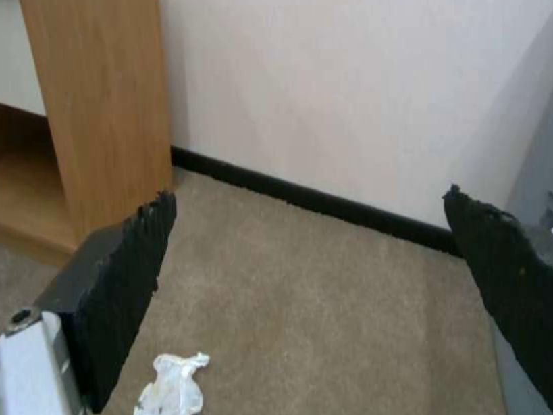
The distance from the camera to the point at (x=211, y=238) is 31.2 inches.
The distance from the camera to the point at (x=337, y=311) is 26.6 inches.
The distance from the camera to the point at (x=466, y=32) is 24.3 inches.
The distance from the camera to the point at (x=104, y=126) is 24.6 inches.
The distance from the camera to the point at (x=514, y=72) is 24.2 inches.
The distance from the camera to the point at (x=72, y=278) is 3.2 inches.
